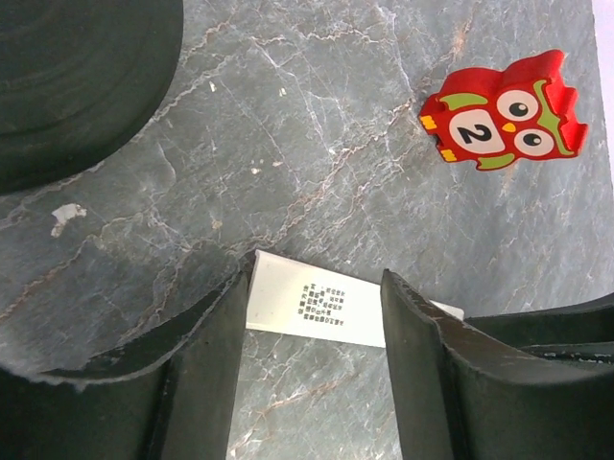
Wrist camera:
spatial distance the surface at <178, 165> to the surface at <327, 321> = 89 mm
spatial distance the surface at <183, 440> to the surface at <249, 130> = 109 mm
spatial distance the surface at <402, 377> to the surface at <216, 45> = 126 mm
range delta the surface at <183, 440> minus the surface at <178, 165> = -59 mm
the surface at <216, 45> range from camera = 147 mm
